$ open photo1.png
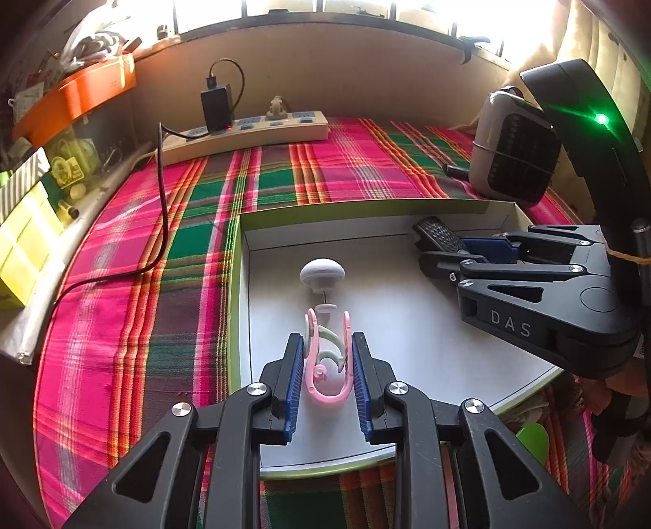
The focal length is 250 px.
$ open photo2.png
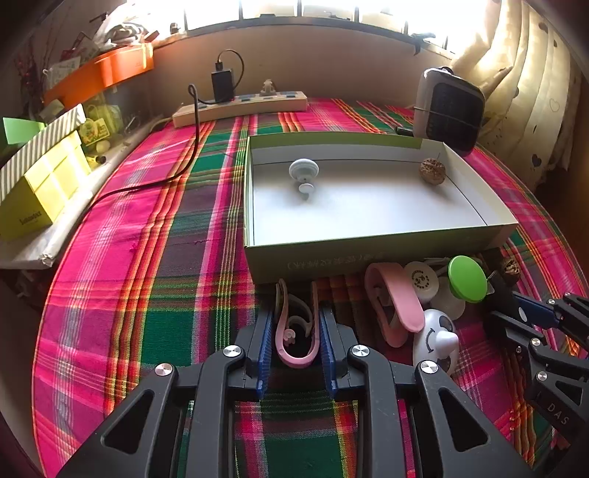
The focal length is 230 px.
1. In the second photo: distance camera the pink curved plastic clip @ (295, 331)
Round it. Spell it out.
eleven centimetres
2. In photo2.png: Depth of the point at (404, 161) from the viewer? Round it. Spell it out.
twenty-four centimetres
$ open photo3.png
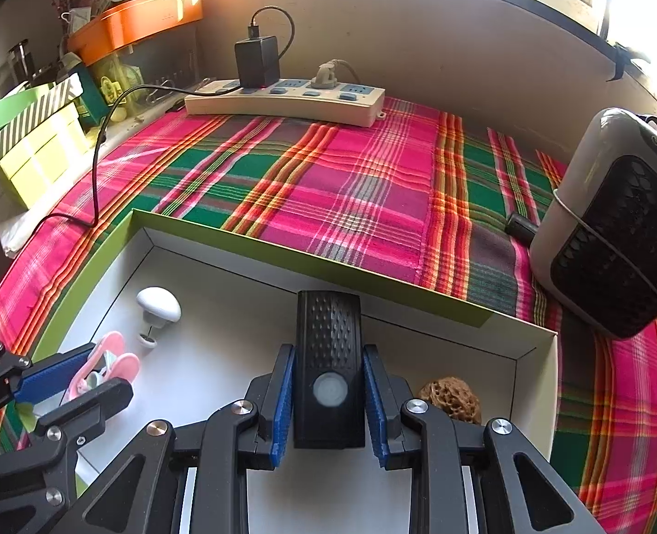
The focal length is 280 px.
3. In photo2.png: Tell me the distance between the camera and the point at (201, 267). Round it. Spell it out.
fifteen centimetres
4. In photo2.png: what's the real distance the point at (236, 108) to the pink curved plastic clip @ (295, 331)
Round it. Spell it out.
thirty-nine centimetres
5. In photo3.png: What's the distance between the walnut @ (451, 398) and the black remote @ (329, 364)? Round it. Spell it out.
five centimetres
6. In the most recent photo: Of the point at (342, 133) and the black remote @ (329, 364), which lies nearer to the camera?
the black remote @ (329, 364)
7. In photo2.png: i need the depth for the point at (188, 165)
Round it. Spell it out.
twenty-two centimetres
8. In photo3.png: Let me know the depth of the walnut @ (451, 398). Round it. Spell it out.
nine centimetres
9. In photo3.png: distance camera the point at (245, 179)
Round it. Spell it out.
twenty-one centimetres
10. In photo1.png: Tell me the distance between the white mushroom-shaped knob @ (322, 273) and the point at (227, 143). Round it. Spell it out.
twenty-six centimetres
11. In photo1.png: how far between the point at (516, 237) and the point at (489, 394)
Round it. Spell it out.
eleven centimetres
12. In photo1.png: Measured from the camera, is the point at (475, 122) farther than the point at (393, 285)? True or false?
true
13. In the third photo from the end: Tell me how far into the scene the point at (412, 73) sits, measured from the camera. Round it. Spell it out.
thirty-five centimetres
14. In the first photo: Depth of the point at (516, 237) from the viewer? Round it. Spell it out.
fourteen centimetres
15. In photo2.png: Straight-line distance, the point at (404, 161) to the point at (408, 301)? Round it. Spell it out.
twenty centimetres
